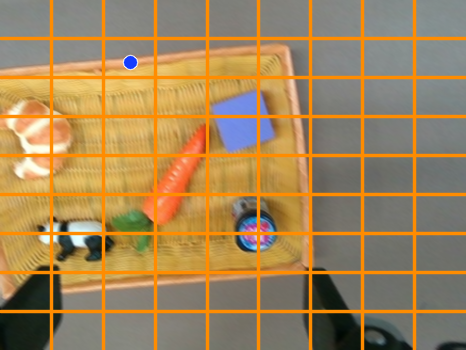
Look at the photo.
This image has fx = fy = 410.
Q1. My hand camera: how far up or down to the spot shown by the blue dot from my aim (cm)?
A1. up: 12.0

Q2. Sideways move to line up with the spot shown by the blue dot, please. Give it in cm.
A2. left: 8.2

